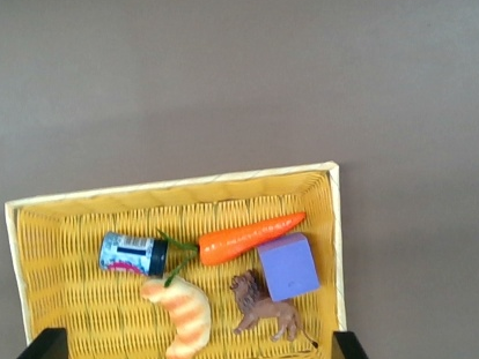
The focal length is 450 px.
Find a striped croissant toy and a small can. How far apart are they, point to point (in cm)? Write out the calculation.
Striped croissant toy: at (183, 300), depth ≈ 55.5 cm
Small can: at (132, 254), depth ≈ 53.8 cm
Difference across the image ≈ 8.5 cm
Depth difference = 55.5 - 53.8 = 1.7 cm
Total distance = sqrt(difference across the image^2 + depth difference^2) = sqrt(8.5^2 + 1.7^2) = 8.7 cm
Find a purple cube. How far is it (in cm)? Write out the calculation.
Pixel: (286, 257)
Edges: (280, 237), (296, 294)
Apparent size = sqrt((296 - 280)^2 + (294 - 237)^2) = 59 px
Physical size ≈ 6.9 cm
Depth = focal length * physical size / apparent size = 450 * 6.9 / 59 = 52.6 cm
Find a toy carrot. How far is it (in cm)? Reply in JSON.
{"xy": [220, 246], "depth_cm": 55.0}
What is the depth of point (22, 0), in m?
0.558
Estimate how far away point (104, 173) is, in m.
0.579
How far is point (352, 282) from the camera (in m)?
0.593
